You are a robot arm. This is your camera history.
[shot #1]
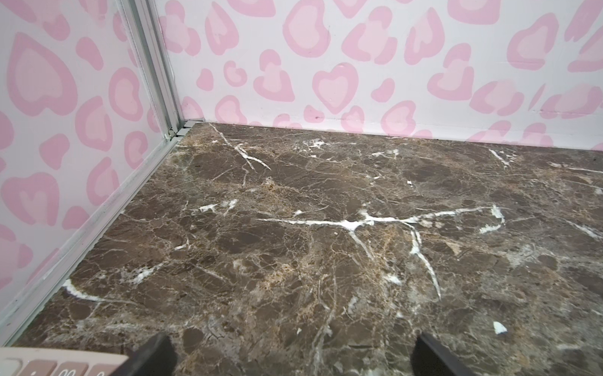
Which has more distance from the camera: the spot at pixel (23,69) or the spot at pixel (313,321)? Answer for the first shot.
That would be the spot at pixel (23,69).
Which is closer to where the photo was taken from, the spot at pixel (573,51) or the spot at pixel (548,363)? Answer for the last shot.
I'd say the spot at pixel (548,363).
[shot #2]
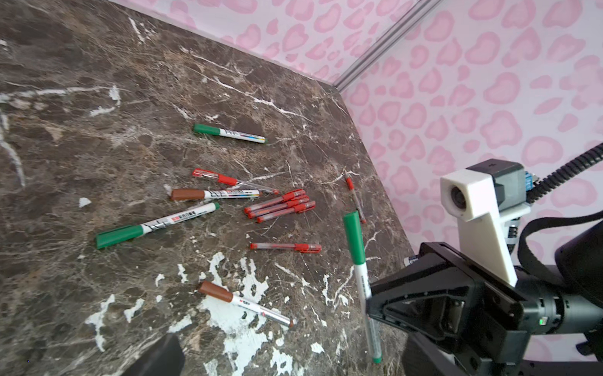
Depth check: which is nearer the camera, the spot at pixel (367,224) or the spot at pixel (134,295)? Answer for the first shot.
The spot at pixel (134,295) sits closer.
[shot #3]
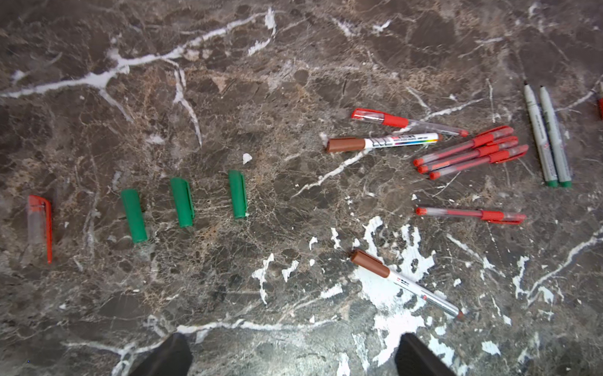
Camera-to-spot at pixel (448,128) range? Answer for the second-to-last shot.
Depth: 745 mm.
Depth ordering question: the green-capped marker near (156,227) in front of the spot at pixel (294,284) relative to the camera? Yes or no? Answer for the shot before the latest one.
yes
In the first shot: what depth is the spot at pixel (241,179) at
Roughly 328 mm.
